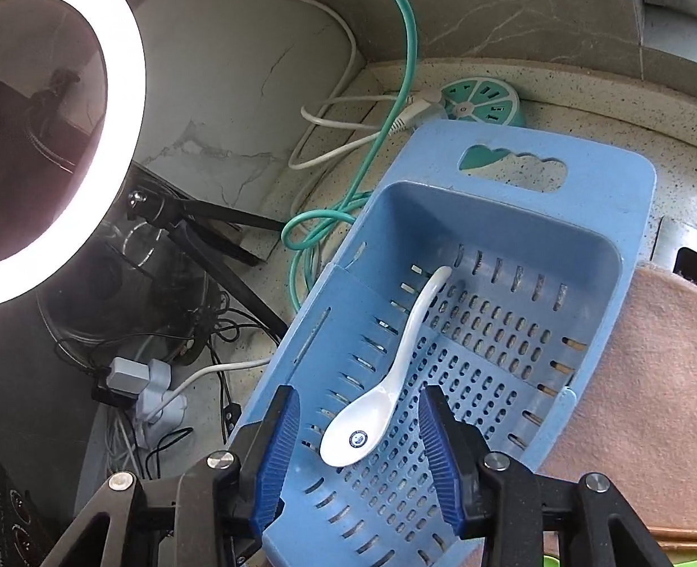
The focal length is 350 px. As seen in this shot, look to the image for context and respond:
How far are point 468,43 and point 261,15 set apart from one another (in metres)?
0.23

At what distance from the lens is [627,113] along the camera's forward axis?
212 millimetres

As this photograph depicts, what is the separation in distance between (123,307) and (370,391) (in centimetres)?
41.9

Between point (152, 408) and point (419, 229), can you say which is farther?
point (152, 408)

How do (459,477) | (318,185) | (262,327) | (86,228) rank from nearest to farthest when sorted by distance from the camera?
(459,477) → (86,228) → (262,327) → (318,185)

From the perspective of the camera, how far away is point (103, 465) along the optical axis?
52.3 centimetres

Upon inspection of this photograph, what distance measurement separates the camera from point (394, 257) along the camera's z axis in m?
0.27

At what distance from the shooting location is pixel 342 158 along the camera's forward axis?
0.42 metres

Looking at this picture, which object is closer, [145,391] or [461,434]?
[461,434]

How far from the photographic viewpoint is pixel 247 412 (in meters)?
0.23

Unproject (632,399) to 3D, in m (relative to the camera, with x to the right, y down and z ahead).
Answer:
(0.154, 0.060, 0.133)

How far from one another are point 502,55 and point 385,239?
0.790 feet

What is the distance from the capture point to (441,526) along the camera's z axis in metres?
0.18

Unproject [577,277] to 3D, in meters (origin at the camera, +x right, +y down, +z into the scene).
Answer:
(0.142, -0.006, 0.182)

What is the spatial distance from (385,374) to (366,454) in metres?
0.06

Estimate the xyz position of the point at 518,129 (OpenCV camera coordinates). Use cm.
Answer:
(11.0, -10.3, 19.3)

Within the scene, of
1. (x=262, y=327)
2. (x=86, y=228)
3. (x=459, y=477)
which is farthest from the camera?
(x=262, y=327)

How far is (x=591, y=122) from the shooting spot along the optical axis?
245 millimetres

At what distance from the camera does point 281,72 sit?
0.35 metres

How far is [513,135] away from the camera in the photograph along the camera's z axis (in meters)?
0.19

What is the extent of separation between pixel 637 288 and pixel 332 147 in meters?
0.38

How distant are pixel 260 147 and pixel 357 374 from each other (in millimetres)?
280

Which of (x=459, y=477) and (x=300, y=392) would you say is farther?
(x=300, y=392)
